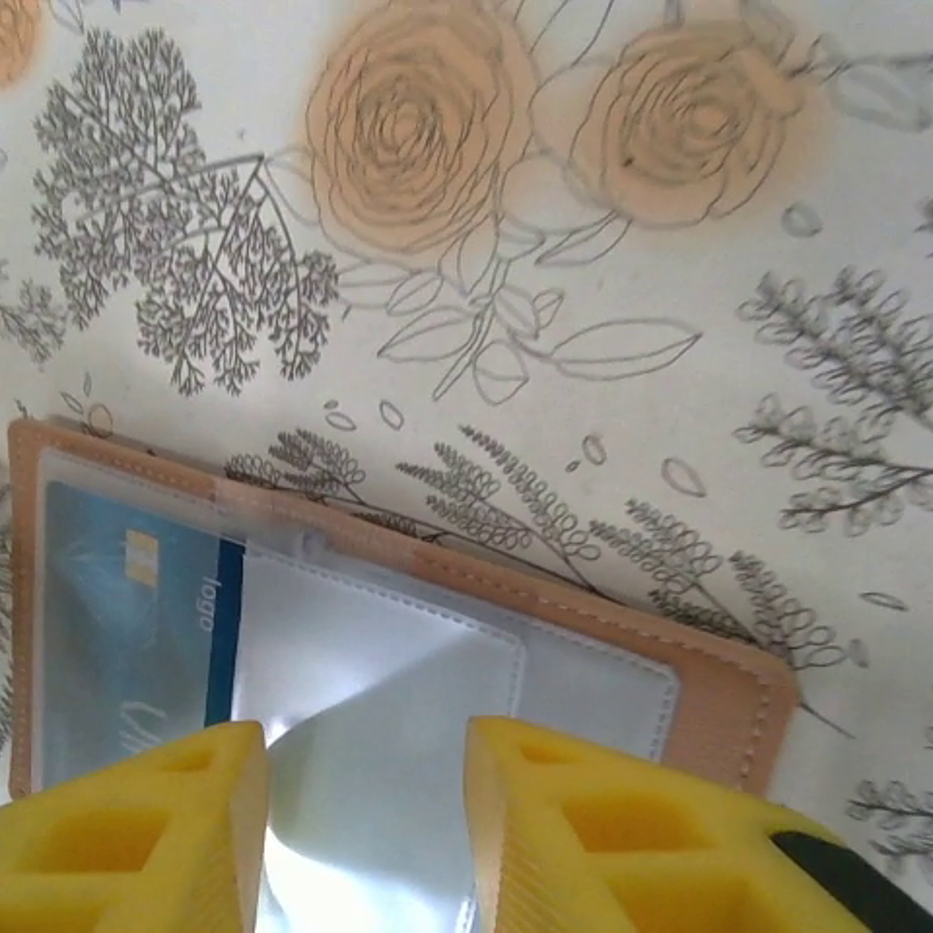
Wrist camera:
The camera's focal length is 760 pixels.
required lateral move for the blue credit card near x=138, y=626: left
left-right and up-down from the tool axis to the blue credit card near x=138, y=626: left 4.7cm, down 2.8cm
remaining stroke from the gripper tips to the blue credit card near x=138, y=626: 6.3cm
